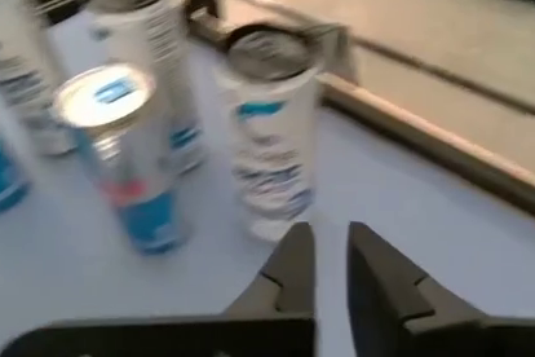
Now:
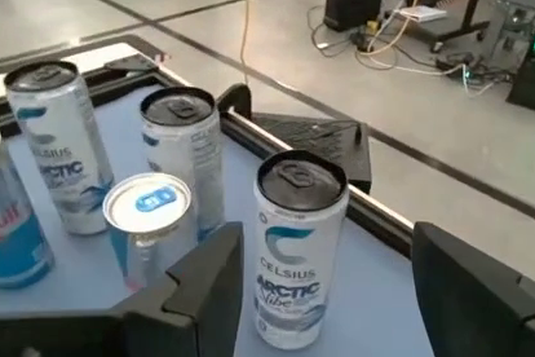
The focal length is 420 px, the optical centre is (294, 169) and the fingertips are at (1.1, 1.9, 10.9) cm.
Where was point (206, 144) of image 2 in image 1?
[163, 31]
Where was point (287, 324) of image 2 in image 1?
[272, 213]
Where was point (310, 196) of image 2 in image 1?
[277, 66]
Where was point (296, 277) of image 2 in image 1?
[275, 160]
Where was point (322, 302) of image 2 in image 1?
[307, 186]
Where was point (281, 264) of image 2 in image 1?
[256, 147]
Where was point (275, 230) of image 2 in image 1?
[243, 109]
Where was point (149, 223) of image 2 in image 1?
[106, 115]
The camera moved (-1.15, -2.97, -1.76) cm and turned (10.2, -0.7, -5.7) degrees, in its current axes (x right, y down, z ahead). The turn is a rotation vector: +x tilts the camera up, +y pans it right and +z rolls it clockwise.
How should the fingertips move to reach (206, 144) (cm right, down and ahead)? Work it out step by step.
In image 1: (163, 31)
Lens distortion: small
With the camera's turn undone = (163, 31) rotated by (-10.2, 0.7, 5.7) degrees = (184, 99)
Parallax in y = 99 − 144 = -45 px
Pixels from centre = 99 − 169 = -70 px
Depth = (focal length × move down − pixels from centre × move ahead) ÷ parallax = (420 × (-2.97) − (-70) × (-1.76)) ÷ (-45) = (-1247.4 − 123.2) ÷ (-45) = -1370.6 ÷ (-45) = 30.5 cm
Right of the camera = (x − centre x) × depth ÷ focal length = (206 − 294) × 30.5 ÷ 420 = -6.4 cm
Down from the camera = (y − centre y) × depth ÷ focal length = (144 − 169) × 30.5 ÷ 420 = -1.8 cm
From the fingertips = (right, down, depth) − fingertips = (-6.4, -1.8, 30.5) − (1.1, 1.9, 10.9) = (-7.5, -3.7, 19.6) cm
Between the fingers? no
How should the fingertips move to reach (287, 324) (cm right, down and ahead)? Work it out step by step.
In image 1: (272, 213)
Lens distortion: small
With the camera's turn undone = (272, 213) rotated by (-10.2, 0.7, 5.7) degrees = (268, 288)
Parallax in y = 288 − 324 = -36 px
Pixels from centre = 288 − 169 = 119 px
Depth = (focal length × move down − pixels from centre × move ahead) ÷ parallax = (420 × (-2.97) − 119 × (-1.76)) ÷ (-36) = (-1247.4 − (-209.44)) ÷ (-36) = -1037.96 ÷ (-36) = 28.8 cm
Right of the camera = (x − centre x) × depth ÷ focal length = (287 − 294) × 28.8 ÷ 420 = -0.5 cm
Down from the camera = (y − centre y) × depth ÷ focal length = (324 − 169) × 28.8 ÷ 420 = 10.6 cm
From the fingertips = (right, down, depth) − fingertips = (-0.5, 10.6, 28.8) − (1.1, 1.9, 10.9) = (-1.6, 8.7, 17.9) cm
Between the fingers? no
